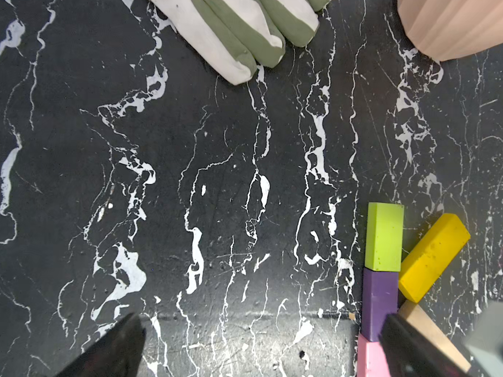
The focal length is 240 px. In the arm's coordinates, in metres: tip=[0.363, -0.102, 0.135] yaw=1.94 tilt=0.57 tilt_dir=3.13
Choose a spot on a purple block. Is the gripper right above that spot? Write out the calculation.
Purple block: pixel (379, 292)
Going straight down, the gripper lands at: (234, 259)
Gap right in the image ≈ 0.134 m
Gap up in the image ≈ -0.030 m
Image right, in the arm's axes = (cos(yaw), sin(yaw)) = (cos(1.94), sin(1.94)) = (-0.361, 0.933)
Image up, in the arm's axes = (-sin(yaw), cos(yaw)) = (-0.933, -0.361)
Move = gap right × image right + gap up × image up = 0.134 × (-0.361, 0.933) + (-0.030) × (-0.933, -0.361) = (-0.020, 0.136) m
Goal = tip + move = (0.363, -0.102) + (-0.020, 0.136) = (0.343, 0.034) m
Distance to move = √((-0.020)² + 0.136²) = 0.137 m
Lined up (within 0.02 m)? 0.137 ≥ 0.02, so no
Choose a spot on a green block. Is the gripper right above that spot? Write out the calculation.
Green block: pixel (386, 215)
Going straight down, the gripper lands at: (234, 259)
Gap right in the image ≈ 0.143 m
Gap up in the image ≈ 0.037 m
Image right, in the arm's axes = (cos(yaw), sin(yaw)) = (cos(1.94), sin(1.94)) = (-0.361, 0.933)
Image up, in the arm's axes = (-sin(yaw), cos(yaw)) = (-0.933, -0.361)
Move = gap right × image right + gap up × image up = 0.143 × (-0.361, 0.933) + 0.037 × (-0.933, -0.361) = (-0.086, 0.120) m
Goal = tip + move = (0.363, -0.102) + (-0.086, 0.120) = (0.277, 0.018) m
Distance to move = √((-0.086)² + 0.120²) = 0.148 m
Lined up (within 0.02 m)? 0.148 ≥ 0.02, so no
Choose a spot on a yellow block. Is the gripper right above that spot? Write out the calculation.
Yellow block: pixel (446, 236)
Going straight down, the gripper lands at: (234, 259)
Gap right in the image ≈ 0.212 m
Gap up in the image ≈ 0.017 m
Image right, in the arm's axes = (cos(yaw), sin(yaw)) = (cos(1.94), sin(1.94)) = (-0.361, 0.933)
Image up, in the arm's axes = (-sin(yaw), cos(yaw)) = (-0.933, -0.361)
Move = gap right × image right + gap up × image up = 0.212 × (-0.361, 0.933) + 0.017 × (-0.933, -0.361) = (-0.092, 0.192) m
Goal = tip + move = (0.363, -0.102) + (-0.092, 0.192) = (0.271, 0.090) m
Distance to move = √((-0.092)² + 0.192²) = 0.213 m
Lined up (within 0.02 m)? 0.213 ≥ 0.02, so no
